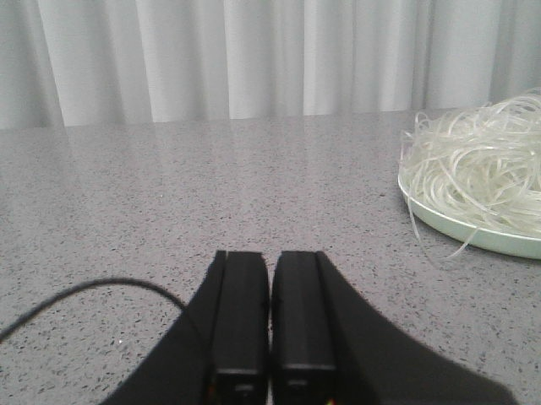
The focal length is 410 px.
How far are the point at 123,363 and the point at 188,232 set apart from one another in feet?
0.464

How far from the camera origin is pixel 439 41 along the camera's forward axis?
0.696m

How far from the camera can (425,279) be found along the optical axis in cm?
26.6

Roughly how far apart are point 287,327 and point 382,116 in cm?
64.2

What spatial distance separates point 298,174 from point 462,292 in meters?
0.237

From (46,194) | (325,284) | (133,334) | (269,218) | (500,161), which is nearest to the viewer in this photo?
(325,284)

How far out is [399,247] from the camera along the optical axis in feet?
0.995

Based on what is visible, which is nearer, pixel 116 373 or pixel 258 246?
pixel 116 373

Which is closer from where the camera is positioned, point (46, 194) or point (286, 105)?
point (46, 194)

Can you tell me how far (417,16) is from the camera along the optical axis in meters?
0.665

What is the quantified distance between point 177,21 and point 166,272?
0.518m

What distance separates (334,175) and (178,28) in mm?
409

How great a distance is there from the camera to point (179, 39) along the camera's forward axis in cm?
69.5

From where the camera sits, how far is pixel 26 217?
399 millimetres

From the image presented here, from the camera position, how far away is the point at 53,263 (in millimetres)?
316

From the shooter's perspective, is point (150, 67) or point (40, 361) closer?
point (40, 361)

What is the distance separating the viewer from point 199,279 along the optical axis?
283 mm

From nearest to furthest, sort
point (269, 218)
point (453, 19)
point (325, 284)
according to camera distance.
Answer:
point (325, 284), point (269, 218), point (453, 19)

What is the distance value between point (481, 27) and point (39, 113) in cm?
76.1

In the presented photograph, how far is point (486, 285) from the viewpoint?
0.256 metres

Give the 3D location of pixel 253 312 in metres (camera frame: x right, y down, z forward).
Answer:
(-0.004, 0.027, 0.087)

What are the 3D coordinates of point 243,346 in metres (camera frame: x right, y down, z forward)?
(-0.005, 0.030, 0.077)

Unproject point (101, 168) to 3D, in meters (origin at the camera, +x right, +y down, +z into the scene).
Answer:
(-0.214, -0.020, 0.526)
